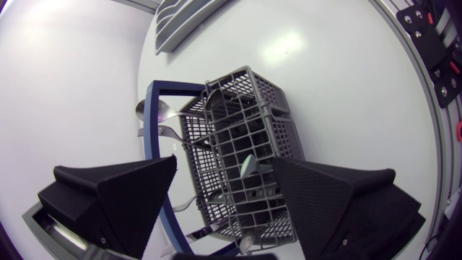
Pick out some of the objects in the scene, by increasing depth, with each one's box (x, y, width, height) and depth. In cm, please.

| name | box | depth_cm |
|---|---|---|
| metal spoon | [240, 155, 33, 23] | 14.5 |
| metal spoon | [239, 229, 18, 26] | 14.5 |
| metal fork | [137, 126, 75, 24] | 24.1 |
| metal spoon | [136, 100, 68, 23] | 25.5 |

